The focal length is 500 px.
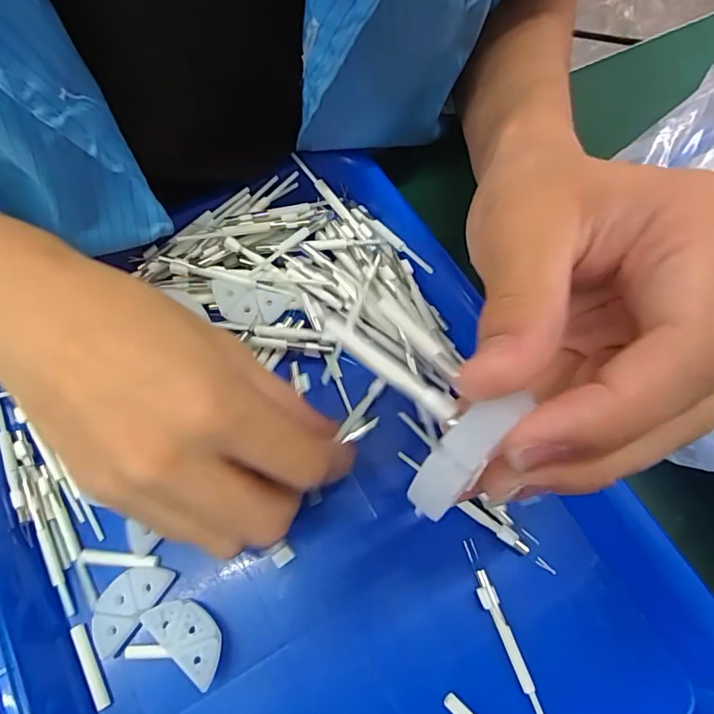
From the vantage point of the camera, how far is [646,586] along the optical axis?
0.201 meters

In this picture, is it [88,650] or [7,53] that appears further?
[88,650]

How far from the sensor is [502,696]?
0.644 ft

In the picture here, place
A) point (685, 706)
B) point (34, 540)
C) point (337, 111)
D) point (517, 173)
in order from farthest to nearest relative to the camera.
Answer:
point (337, 111)
point (34, 540)
point (685, 706)
point (517, 173)

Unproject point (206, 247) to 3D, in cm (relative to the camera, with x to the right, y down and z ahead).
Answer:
(-7.9, -5.7, 26.0)

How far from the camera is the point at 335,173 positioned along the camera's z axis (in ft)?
0.891

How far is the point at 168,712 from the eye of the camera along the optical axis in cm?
20.1

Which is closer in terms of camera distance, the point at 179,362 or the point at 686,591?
the point at 179,362

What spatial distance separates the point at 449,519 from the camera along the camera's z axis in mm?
225

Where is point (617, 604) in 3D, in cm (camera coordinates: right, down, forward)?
(10.7, 10.2, 20.4)

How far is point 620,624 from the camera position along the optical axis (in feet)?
0.664

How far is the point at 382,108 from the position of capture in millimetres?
246

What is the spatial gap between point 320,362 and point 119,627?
0.472 feet

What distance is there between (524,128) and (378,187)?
9.1 centimetres

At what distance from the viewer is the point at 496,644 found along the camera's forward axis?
20.4cm

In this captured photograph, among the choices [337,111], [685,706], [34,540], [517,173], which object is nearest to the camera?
[517,173]

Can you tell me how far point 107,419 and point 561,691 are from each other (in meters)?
0.203

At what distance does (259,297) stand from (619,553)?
201 mm

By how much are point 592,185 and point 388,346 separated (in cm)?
12.8

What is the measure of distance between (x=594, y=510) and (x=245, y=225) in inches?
8.36

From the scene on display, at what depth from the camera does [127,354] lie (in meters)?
0.164

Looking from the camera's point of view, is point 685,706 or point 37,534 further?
point 37,534

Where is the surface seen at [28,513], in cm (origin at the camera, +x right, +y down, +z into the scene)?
(-14.6, 7.0, 21.8)
